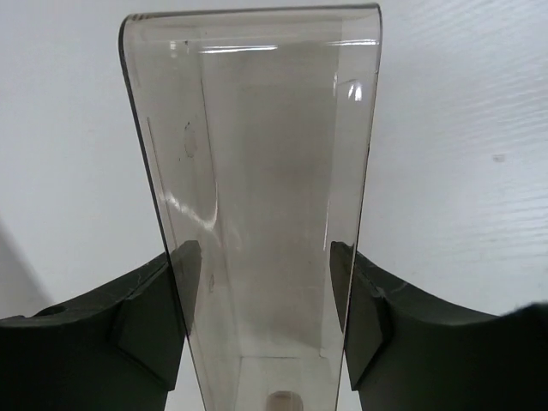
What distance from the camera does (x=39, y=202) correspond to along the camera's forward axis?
331 millimetres

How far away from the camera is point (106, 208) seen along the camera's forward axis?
11.43 inches

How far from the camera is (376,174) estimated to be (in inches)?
7.20

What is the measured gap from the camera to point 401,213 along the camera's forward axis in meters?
0.18

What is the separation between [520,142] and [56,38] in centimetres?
29.3

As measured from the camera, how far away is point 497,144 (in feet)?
0.51

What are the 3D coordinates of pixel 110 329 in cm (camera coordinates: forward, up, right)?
(7.2, -2.7, -3.6)

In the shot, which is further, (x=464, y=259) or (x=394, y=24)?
(x=464, y=259)

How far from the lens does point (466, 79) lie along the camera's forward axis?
149 mm

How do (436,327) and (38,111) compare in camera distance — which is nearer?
(436,327)

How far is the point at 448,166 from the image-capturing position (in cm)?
16.6

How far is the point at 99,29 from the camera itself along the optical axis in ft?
0.72

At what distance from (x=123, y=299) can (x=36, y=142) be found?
11.17 inches

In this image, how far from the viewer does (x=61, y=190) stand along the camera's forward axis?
0.31 m

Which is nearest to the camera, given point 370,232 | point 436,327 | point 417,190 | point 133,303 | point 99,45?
point 436,327

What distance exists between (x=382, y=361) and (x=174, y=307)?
0.07 metres

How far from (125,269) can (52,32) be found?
0.20 m

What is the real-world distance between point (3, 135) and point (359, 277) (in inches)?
14.14

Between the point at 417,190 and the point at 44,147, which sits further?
the point at 44,147

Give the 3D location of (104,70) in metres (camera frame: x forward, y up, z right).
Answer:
(0.232, 0.093, -0.117)

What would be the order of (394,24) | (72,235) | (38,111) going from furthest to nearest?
(72,235) > (38,111) > (394,24)

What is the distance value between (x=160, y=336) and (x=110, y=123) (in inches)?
7.82

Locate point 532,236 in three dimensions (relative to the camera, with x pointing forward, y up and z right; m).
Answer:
(0.163, -0.015, 0.127)
